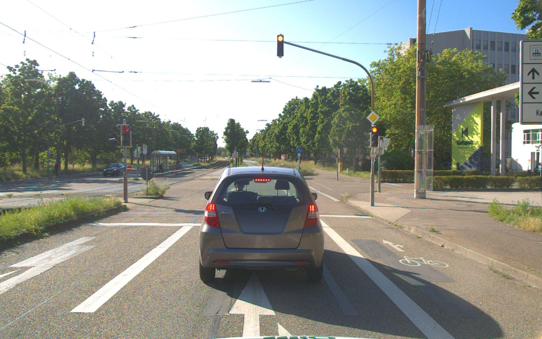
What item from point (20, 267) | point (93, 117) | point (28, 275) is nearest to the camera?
point (28, 275)

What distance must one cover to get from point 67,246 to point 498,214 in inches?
458

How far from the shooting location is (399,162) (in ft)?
162

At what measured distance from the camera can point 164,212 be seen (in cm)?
1543

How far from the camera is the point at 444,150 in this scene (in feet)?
208

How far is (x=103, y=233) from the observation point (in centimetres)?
1060

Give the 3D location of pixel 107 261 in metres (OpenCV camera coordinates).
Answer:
(-2.73, 1.46, 7.41)

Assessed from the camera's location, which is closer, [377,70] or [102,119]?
[377,70]

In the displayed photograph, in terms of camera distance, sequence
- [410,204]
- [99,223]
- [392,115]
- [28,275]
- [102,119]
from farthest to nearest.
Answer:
[102,119] > [392,115] > [410,204] > [99,223] > [28,275]

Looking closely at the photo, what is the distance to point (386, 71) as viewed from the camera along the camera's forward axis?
58.8m

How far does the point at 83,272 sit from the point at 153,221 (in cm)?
625

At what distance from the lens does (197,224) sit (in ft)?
40.1

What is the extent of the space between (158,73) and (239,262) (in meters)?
17.3

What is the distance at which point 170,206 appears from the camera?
56.9 ft

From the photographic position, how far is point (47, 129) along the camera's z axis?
179 ft

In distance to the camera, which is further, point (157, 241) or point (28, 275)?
point (157, 241)

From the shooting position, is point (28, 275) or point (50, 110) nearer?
point (28, 275)

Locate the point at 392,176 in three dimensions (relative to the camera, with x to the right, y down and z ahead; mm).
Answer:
(11215, 873, 43698)

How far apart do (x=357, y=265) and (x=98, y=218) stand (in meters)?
8.87

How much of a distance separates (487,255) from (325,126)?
2286 inches

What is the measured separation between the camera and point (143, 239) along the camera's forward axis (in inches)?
383

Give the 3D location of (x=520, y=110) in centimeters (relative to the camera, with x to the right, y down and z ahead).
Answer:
(552, -121, 1025)

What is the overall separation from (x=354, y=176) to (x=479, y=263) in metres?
42.7
